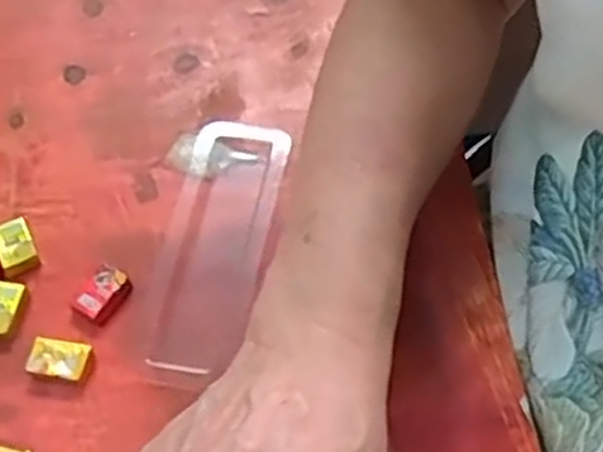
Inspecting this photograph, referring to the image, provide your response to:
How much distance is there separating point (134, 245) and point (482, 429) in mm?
181

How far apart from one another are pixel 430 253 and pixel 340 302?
105 mm

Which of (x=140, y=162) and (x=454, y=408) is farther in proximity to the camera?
(x=140, y=162)

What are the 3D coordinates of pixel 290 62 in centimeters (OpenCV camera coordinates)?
(-0.6, -9.0, 46.0)

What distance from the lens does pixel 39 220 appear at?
41.5 centimetres

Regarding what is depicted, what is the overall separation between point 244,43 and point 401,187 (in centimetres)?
18.3

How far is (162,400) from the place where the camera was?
0.36 metres

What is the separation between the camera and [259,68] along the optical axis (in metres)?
0.46

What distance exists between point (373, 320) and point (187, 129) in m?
0.19

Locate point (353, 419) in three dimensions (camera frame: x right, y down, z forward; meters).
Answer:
(0.017, 0.064, 0.277)

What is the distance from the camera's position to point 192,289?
0.38 metres

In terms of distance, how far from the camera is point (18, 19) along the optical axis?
0.49 metres

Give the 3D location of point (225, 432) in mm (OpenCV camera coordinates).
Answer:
(-25, 69, 278)

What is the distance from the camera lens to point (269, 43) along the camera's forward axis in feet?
1.53

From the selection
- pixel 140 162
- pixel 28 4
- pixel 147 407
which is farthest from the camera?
pixel 28 4

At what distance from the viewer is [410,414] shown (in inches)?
13.65

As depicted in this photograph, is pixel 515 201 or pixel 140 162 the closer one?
pixel 515 201

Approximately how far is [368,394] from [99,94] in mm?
251

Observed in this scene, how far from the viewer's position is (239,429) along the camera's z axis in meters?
0.28

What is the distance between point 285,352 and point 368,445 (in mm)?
42

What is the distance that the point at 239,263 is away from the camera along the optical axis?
0.39 meters

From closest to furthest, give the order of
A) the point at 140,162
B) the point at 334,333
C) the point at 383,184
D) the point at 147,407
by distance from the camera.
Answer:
the point at 334,333 < the point at 383,184 < the point at 147,407 < the point at 140,162

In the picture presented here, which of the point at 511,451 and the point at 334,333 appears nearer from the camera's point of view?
the point at 334,333
